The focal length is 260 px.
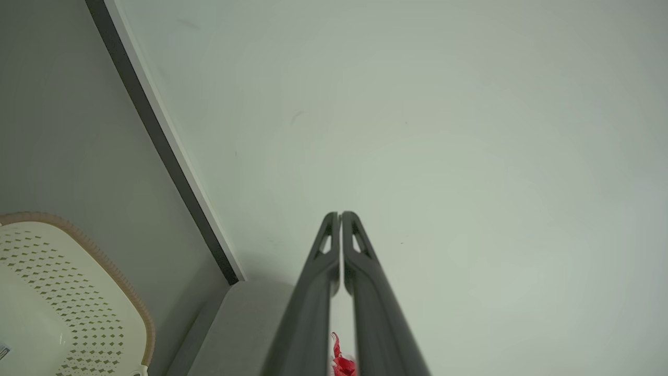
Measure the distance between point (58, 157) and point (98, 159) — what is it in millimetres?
71

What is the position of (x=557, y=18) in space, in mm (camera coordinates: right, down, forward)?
(415, -336, 445)

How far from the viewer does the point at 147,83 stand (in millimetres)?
545

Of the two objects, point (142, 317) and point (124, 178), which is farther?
point (124, 178)

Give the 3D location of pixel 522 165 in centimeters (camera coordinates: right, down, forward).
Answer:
(45.3, -8.0, 60.2)

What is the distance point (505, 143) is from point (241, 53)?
612mm

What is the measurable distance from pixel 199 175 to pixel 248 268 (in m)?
0.358

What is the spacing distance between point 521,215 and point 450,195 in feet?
0.685

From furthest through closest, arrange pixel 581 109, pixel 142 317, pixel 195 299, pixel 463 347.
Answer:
1. pixel 463 347
2. pixel 195 299
3. pixel 581 109
4. pixel 142 317

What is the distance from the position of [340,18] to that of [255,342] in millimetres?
695

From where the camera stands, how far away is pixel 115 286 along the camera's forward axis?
36.1cm

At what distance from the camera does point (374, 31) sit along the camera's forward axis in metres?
0.483

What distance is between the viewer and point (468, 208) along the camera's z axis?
67.9 cm

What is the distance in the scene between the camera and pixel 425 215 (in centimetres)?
70.1

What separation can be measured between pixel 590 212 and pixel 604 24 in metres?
0.450

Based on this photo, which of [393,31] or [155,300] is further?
[155,300]

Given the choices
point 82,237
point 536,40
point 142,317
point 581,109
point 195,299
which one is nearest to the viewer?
point 82,237

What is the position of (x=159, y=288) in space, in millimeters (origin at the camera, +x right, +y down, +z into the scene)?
(-421, 216, 606)

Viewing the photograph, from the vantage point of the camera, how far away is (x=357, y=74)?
1.726 feet

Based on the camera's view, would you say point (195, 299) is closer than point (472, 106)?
No

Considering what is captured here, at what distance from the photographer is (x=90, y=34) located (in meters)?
0.477

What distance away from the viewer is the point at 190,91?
55.9cm

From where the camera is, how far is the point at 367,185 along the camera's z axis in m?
0.662
